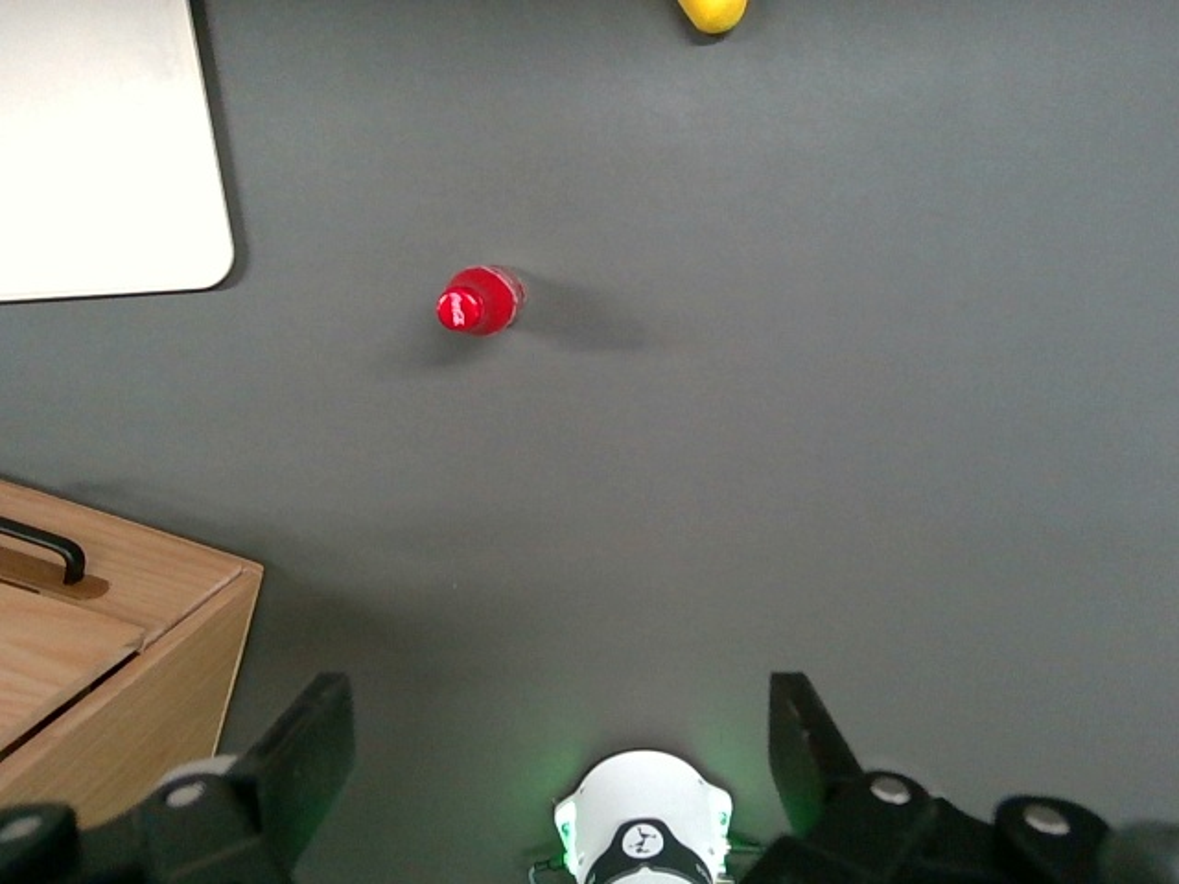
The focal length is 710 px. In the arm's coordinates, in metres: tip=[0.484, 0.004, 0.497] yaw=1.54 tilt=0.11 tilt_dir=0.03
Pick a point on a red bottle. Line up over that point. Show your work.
Red bottle: at (481, 302)
Where the gripper would land: (585, 370)
Error right in the image ≈ -0.065 m
Error up in the image ≈ 0.071 m
Image right, in the arm's axes = (cos(yaw), sin(yaw)) = (cos(1.54), sin(1.54)) = (0.031, 1.000)
Image up, in the arm's axes = (-sin(yaw), cos(yaw)) = (-1.000, 0.031)
Move = error right × image right + error up × image up = -0.065 × (0.031, 1.000) + 0.071 × (-1.000, 0.031) = (-0.073, -0.063) m
New position = tip + move = (0.484, 0.004) + (-0.073, -0.063) = (0.411, -0.059) m
Length of the move = √((-0.073)² + (-0.063)²) = 0.096 m
Lined up already (within 0.02 m)? 0.096 ≥ 0.02, so no
